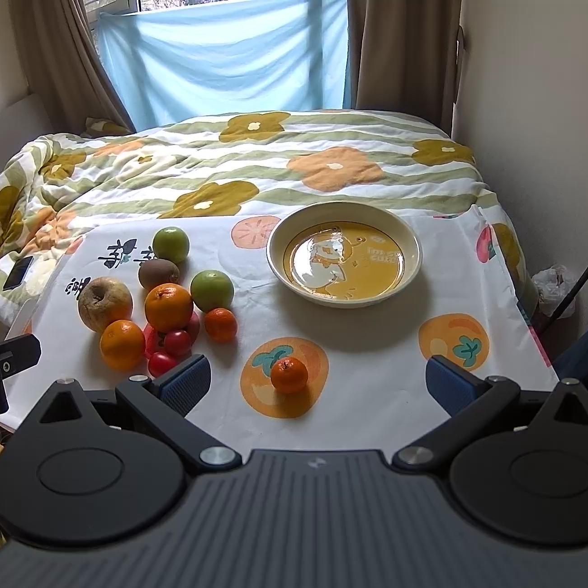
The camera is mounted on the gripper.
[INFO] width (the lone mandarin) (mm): 38
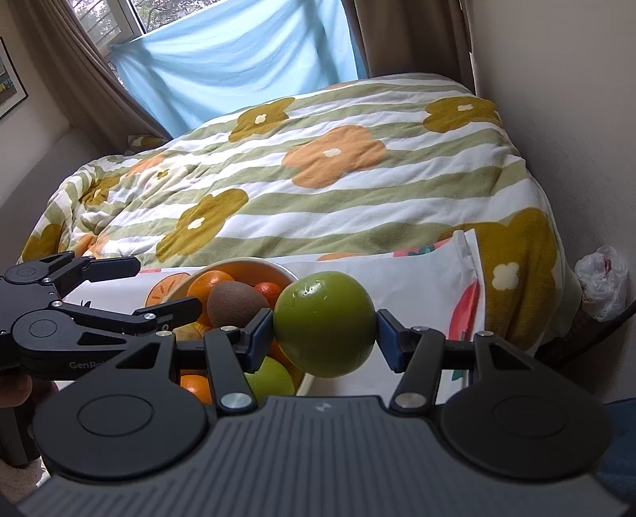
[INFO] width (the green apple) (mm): 46
